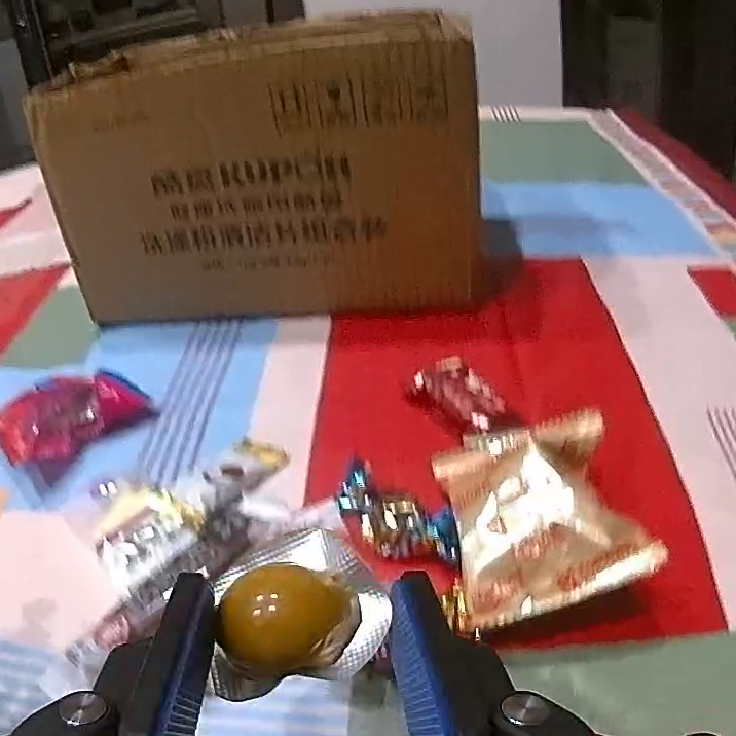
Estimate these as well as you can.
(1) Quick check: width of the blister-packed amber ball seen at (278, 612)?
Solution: 2.1 cm
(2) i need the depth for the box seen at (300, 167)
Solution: 29.2 cm
